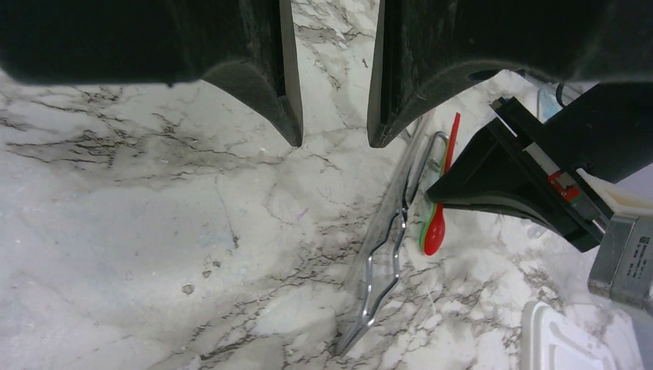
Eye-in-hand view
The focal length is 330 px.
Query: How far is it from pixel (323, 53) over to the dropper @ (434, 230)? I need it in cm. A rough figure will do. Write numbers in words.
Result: Eighteen centimetres
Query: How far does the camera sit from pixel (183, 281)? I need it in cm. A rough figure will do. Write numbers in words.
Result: Seventeen centimetres
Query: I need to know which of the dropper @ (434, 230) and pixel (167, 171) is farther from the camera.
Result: The dropper @ (434, 230)
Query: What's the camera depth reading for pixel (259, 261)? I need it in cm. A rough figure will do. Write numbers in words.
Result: Twenty centimetres
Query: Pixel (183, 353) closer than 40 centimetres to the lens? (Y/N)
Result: Y
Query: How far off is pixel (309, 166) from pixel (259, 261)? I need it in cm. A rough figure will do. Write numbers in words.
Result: Eight centimetres
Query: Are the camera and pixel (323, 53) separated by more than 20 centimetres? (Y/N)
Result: Y
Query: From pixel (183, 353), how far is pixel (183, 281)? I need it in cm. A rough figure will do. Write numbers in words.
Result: Three centimetres
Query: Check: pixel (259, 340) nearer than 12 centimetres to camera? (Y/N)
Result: N
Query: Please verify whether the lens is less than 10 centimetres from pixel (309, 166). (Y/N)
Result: N
